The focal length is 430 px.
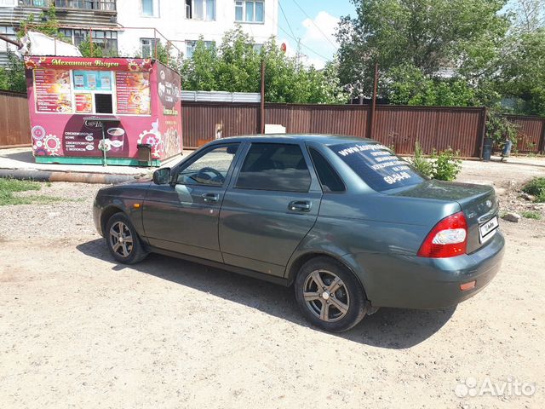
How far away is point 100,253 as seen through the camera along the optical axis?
5.54m

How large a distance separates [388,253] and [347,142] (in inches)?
48.8

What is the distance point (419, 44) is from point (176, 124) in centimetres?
1697

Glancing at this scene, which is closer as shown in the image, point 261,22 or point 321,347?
point 321,347

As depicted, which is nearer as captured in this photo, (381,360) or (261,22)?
(381,360)

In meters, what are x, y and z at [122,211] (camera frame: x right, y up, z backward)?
(-1.76, -0.08, -5.01)

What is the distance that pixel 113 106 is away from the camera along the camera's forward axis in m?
12.9

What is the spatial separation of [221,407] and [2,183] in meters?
9.44

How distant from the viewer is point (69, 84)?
505 inches

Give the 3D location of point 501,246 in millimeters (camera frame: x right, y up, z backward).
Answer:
(1929, -354, -3596)

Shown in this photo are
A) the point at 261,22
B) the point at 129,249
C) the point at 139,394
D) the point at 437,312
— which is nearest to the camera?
the point at 139,394

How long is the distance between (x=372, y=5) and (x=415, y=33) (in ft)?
10.5

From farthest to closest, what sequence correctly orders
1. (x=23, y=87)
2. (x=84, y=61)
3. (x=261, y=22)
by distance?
(x=261, y=22) > (x=23, y=87) > (x=84, y=61)

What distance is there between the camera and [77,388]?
2775mm

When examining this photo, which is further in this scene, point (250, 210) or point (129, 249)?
point (129, 249)

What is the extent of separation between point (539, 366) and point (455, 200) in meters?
1.32

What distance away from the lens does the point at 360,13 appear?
90.3 ft

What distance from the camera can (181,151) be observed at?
17.3 meters

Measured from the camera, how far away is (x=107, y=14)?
1163 inches

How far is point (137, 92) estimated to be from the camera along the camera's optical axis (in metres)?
12.8

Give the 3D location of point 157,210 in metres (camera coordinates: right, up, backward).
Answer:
(-1.23, -0.06, -4.58)

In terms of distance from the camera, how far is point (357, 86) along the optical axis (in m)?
28.8

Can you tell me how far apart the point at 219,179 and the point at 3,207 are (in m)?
5.72
